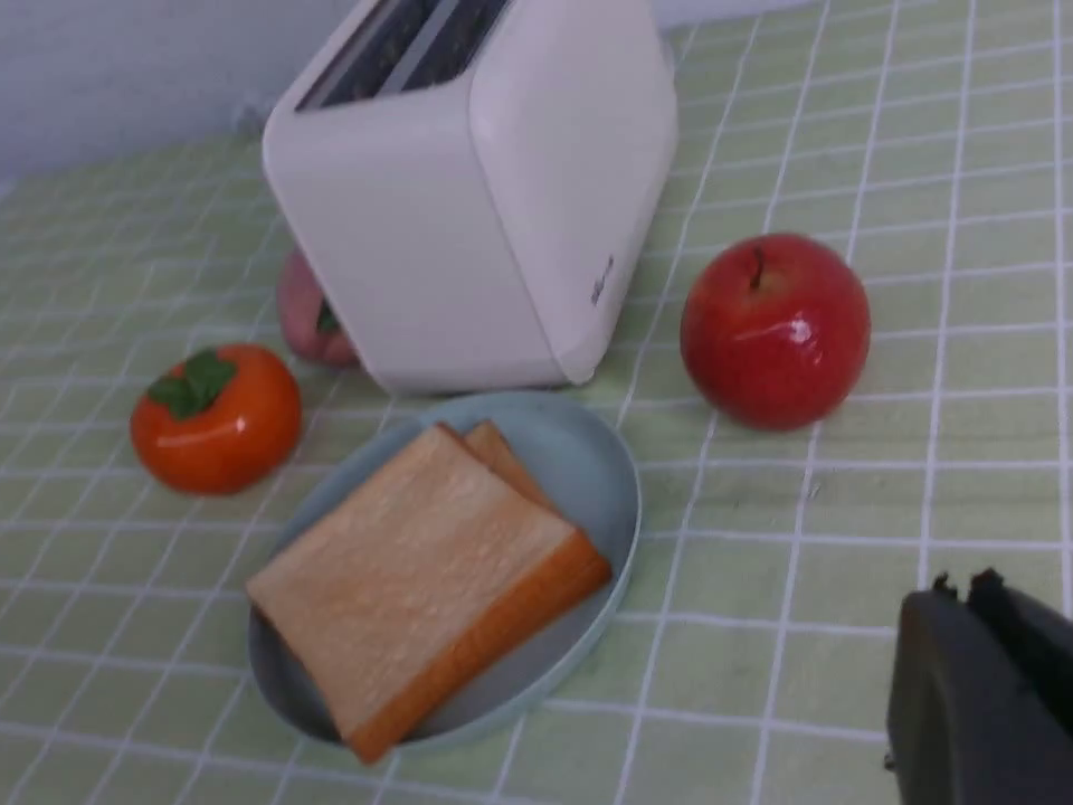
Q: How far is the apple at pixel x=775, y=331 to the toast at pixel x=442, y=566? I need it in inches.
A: The distance is about 6.5 inches.
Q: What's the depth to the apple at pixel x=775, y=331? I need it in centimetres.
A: It's 40.7 centimetres away.
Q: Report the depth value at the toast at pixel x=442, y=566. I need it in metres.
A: Close to 0.417 metres.
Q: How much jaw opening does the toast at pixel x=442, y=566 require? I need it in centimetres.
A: About 11.9 centimetres across.
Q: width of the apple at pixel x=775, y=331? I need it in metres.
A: It measures about 0.079 metres.
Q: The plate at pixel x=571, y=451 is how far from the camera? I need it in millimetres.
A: The plate at pixel x=571, y=451 sits about 486 millimetres away.
